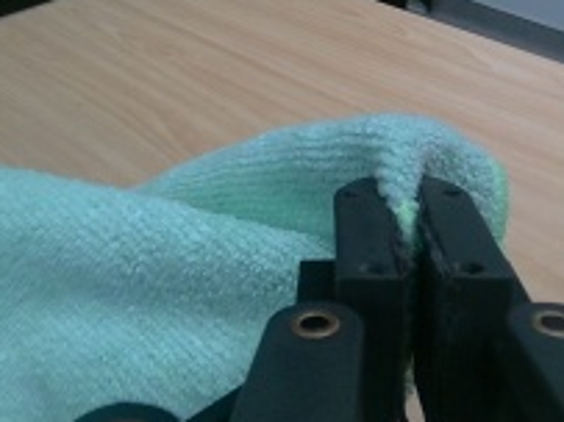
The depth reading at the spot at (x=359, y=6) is 564 mm.
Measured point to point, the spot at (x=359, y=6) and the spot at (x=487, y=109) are 201 mm apart.
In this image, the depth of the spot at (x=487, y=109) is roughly 422 mm.
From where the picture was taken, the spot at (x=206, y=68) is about 482 mm away.
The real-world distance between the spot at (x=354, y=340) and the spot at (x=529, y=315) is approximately 22 mm.
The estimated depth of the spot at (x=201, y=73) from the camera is 475 mm.
